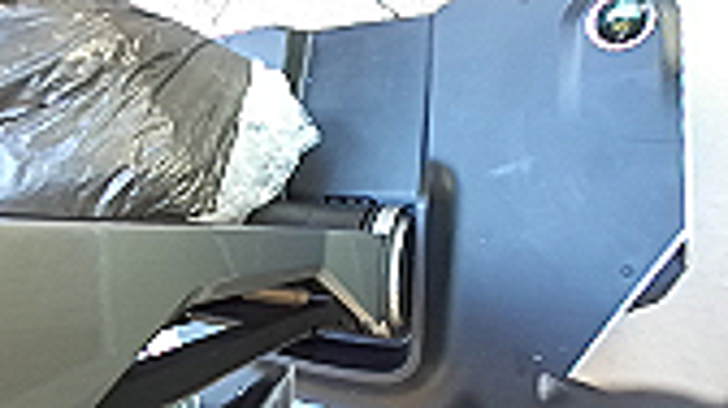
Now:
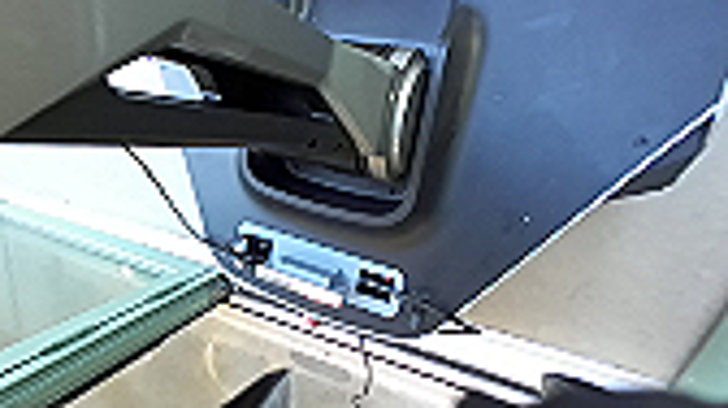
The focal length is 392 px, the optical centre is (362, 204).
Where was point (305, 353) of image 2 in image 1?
out of view
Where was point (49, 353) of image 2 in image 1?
out of view
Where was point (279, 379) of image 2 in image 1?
on the gripper
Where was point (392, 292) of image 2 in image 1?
out of view
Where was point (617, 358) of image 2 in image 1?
out of view
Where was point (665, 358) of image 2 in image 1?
out of view
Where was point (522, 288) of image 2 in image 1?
out of view
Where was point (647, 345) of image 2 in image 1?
out of view
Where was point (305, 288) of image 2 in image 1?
out of view
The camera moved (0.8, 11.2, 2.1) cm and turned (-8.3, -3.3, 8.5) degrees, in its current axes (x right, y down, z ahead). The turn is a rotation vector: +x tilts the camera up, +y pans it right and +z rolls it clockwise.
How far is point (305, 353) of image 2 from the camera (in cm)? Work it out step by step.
Match in image 1: out of view, so can't triangulate
Depth by eye ~ 90.1 cm
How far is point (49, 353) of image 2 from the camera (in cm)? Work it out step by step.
Match in image 1: out of view, so can't triangulate
Depth by eye ~ 68.1 cm
